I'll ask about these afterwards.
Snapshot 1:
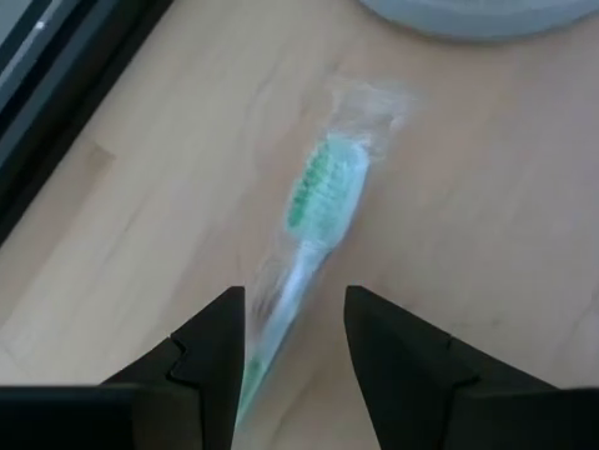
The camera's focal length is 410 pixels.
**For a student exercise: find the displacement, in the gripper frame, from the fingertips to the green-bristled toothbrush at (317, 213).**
right 0.008 metres, up 0.019 metres, forward 0.017 metres

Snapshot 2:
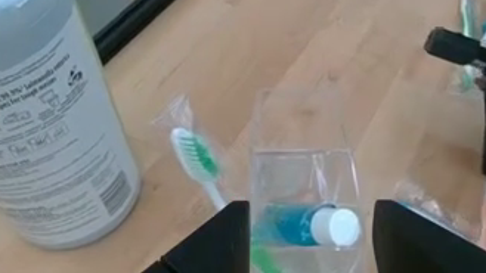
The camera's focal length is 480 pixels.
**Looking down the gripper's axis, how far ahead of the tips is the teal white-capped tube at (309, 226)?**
0.173 metres

